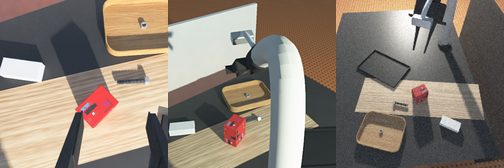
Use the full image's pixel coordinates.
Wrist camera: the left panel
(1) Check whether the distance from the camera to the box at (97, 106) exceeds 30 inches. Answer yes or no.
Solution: no
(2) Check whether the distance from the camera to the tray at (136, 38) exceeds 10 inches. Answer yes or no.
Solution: yes
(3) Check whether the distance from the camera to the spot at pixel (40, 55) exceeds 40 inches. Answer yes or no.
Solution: no
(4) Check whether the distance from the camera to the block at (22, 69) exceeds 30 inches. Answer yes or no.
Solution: no
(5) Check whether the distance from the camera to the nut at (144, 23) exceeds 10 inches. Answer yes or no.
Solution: yes
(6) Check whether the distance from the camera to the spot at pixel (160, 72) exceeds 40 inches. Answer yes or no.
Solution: no
